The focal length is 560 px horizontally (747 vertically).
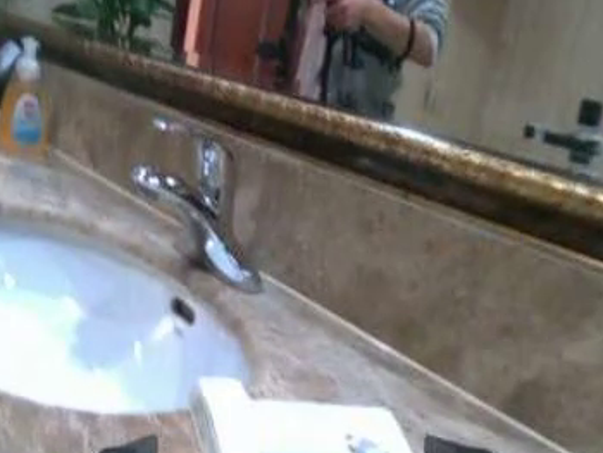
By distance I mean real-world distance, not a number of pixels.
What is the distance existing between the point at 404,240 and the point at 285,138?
0.198 metres

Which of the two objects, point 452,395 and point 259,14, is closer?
point 452,395

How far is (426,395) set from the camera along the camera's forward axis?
1.757 feet

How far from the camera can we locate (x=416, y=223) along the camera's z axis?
0.611m

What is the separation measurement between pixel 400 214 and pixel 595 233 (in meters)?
0.191

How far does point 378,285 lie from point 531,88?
101.91 inches

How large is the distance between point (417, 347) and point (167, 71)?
1.651 feet

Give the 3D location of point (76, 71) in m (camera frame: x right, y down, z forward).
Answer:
(-0.438, -0.225, 1.072)

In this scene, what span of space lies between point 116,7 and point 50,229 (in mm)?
712

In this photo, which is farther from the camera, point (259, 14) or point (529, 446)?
point (259, 14)

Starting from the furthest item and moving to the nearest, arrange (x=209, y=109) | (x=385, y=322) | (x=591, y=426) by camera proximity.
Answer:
(x=209, y=109) → (x=385, y=322) → (x=591, y=426)

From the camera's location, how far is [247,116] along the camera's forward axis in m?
0.763

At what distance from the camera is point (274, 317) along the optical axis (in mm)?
610

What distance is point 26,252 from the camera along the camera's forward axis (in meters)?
0.650

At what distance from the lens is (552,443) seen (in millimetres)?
515

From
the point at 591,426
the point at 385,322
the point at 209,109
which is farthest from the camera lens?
the point at 209,109

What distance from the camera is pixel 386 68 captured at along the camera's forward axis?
1738mm

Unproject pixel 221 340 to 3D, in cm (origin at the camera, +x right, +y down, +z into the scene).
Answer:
(-8.8, 9.2, 59.8)

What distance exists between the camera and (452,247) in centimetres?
58.5

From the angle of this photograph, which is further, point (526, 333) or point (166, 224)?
point (166, 224)

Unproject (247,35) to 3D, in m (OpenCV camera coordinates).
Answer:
(-0.250, -0.635, 2.527)

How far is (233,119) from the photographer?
0.784 metres

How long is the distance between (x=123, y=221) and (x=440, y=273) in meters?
0.452
